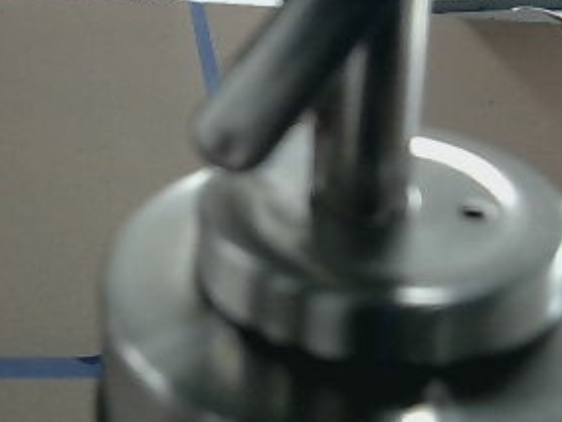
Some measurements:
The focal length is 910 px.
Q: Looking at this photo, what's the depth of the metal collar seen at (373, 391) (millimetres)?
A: Approximately 134 millimetres
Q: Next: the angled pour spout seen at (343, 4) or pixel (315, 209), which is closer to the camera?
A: The angled pour spout seen at (343, 4)
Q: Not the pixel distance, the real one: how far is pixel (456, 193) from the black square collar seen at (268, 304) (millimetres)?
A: There isn't a black square collar in this view.
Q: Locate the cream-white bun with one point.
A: I don't see the cream-white bun anywhere in the frame.
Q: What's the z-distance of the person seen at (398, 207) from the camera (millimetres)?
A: The camera can't see the person from here.
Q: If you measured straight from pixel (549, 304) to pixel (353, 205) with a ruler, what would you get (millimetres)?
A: Approximately 34 millimetres
